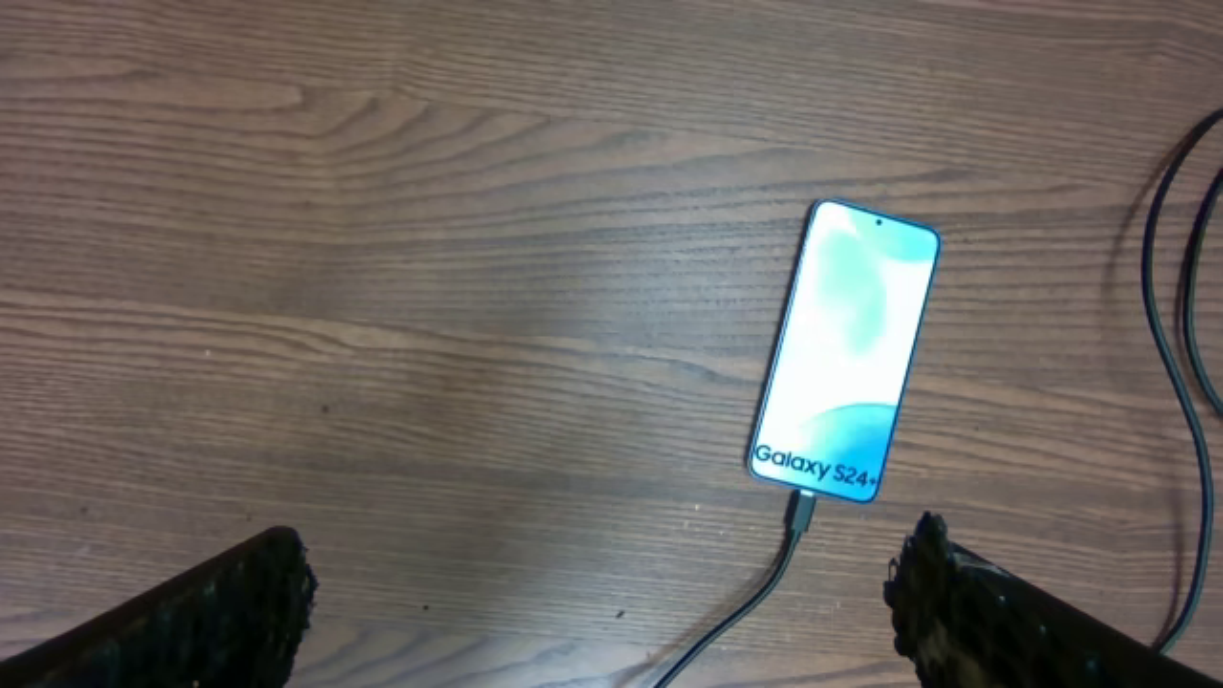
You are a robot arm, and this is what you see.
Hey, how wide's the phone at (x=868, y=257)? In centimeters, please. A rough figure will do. Approx. 7 cm.
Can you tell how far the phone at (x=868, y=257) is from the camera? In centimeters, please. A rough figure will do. Approx. 34 cm.
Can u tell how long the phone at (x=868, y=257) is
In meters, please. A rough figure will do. Approx. 0.16 m.
